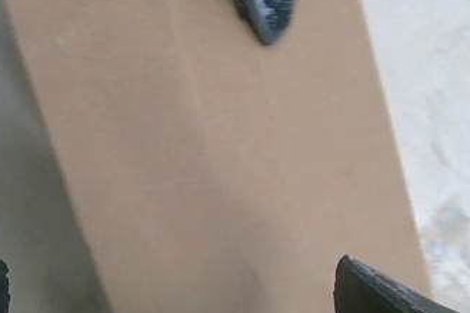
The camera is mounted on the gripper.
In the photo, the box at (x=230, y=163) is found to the right of the gripper.
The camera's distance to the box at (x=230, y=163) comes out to 15.8 cm.
